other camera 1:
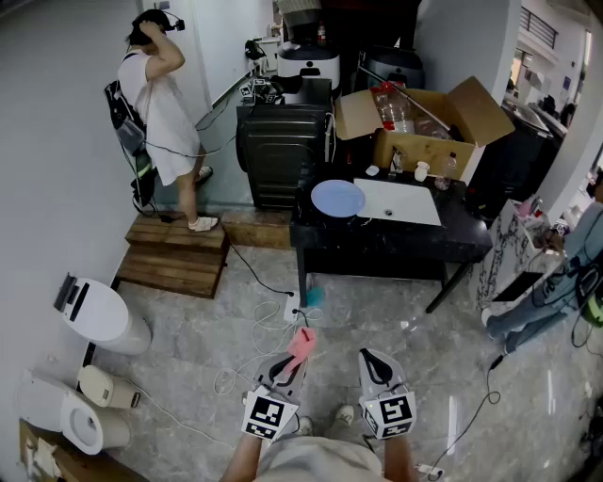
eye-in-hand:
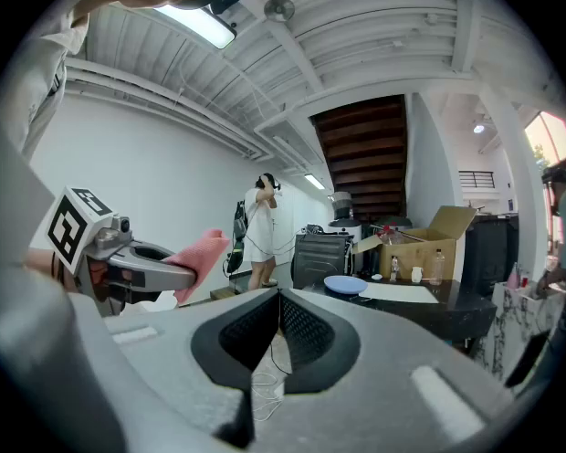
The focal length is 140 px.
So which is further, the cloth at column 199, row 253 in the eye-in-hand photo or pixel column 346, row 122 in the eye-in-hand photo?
Pixel column 346, row 122 in the eye-in-hand photo
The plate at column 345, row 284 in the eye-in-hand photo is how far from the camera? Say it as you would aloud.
Seventy-nine centimetres
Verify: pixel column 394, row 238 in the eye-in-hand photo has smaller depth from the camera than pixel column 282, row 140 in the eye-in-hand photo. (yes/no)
Yes
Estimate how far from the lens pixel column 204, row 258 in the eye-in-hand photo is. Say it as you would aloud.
Sixteen centimetres
